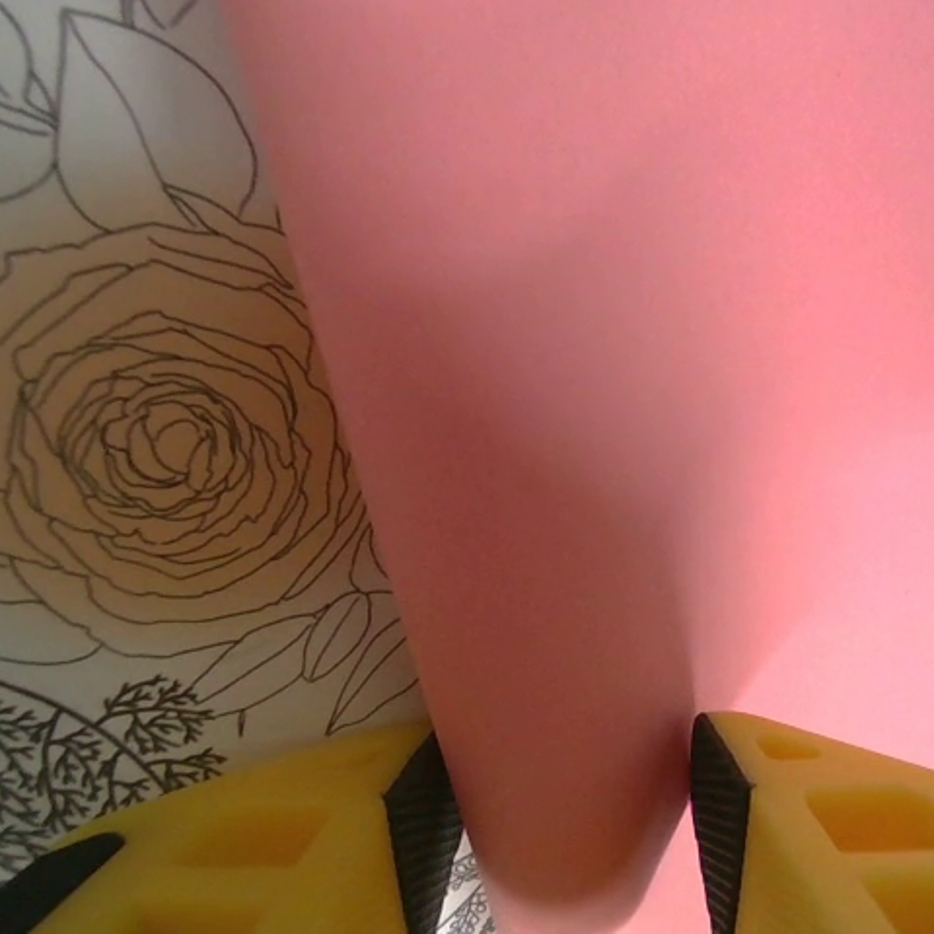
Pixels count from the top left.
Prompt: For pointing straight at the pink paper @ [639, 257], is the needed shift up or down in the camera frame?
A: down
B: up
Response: B

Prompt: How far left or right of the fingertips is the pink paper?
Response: 0.7cm right

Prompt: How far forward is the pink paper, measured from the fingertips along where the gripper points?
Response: 1.3cm

